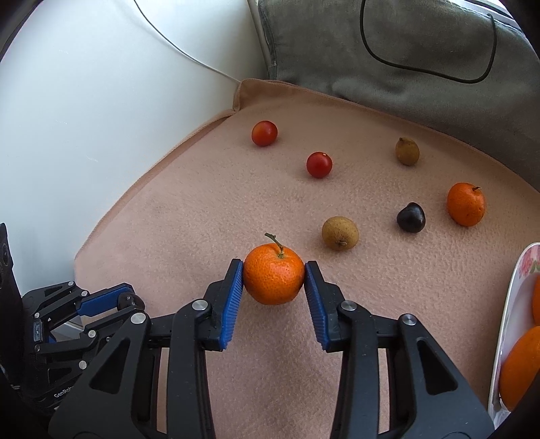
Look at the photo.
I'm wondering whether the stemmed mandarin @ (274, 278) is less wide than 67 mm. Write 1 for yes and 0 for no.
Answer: 1
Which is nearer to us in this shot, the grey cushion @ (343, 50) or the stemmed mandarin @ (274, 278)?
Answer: stemmed mandarin
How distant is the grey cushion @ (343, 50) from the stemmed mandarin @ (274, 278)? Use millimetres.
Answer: 288
